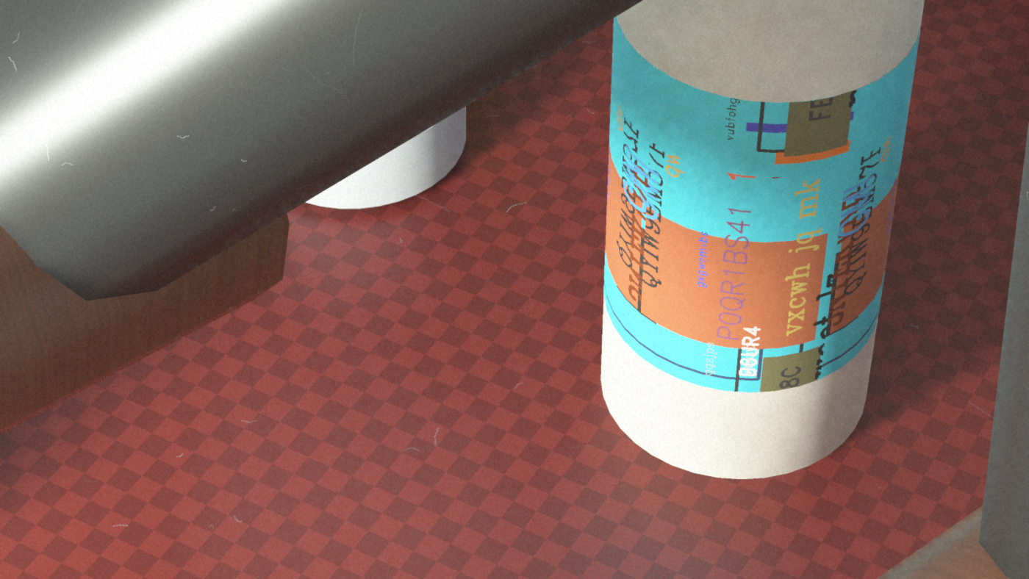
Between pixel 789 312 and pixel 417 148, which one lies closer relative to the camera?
pixel 789 312

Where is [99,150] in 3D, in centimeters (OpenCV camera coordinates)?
(-7.6, -2.6, 44.6)

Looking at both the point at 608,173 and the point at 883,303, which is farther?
the point at 883,303

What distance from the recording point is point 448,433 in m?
0.786

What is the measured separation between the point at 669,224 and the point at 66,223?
283mm

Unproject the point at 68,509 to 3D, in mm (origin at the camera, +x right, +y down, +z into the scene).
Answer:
(-140, 69, 763)

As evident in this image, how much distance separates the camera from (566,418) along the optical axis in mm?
791

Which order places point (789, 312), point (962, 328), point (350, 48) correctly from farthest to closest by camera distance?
point (962, 328) → point (789, 312) → point (350, 48)

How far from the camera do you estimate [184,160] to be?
1.453 feet

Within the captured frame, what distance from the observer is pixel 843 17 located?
0.648 metres

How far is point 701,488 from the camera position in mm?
769

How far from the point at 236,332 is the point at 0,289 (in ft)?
1.174

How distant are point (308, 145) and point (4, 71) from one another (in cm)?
6.1

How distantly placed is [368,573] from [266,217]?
297 millimetres

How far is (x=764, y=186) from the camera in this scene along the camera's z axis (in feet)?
2.251

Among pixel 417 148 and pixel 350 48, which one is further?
pixel 417 148

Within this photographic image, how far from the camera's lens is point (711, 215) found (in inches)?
27.47

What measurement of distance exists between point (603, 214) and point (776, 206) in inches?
6.97

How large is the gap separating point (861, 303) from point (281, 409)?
0.635 ft

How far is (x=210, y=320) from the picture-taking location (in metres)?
0.521

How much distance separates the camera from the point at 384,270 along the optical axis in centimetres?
84.2

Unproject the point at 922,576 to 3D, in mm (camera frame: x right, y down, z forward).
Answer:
(87, 61, 514)

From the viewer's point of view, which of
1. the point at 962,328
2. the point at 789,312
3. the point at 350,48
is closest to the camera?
the point at 350,48
